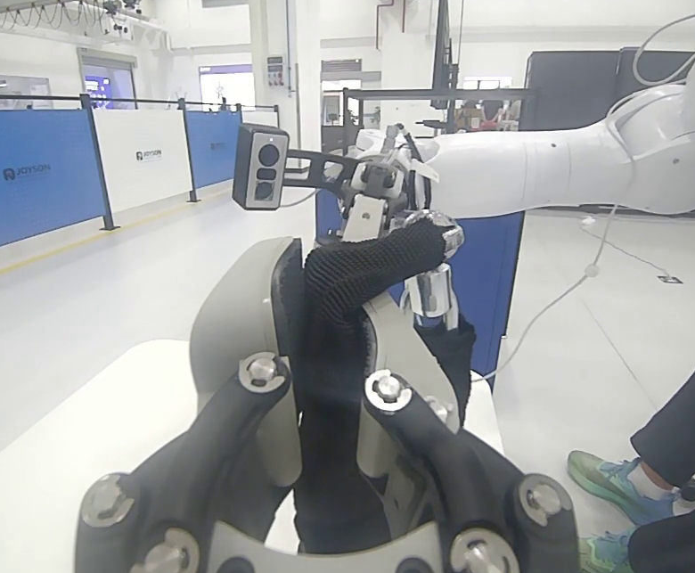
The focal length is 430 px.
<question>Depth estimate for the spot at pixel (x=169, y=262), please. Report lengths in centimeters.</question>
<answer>About 300.2 centimeters.</answer>
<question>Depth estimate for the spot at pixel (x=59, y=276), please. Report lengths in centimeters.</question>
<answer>About 276.5 centimeters.</answer>
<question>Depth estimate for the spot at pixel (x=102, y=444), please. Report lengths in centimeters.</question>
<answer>About 50.8 centimeters.</answer>
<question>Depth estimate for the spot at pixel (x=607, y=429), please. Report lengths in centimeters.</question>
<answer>About 148.5 centimeters.</answer>
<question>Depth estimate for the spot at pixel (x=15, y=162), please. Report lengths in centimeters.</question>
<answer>About 286.1 centimeters.</answer>
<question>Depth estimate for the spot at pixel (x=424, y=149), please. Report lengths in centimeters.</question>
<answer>About 41.9 centimeters.</answer>
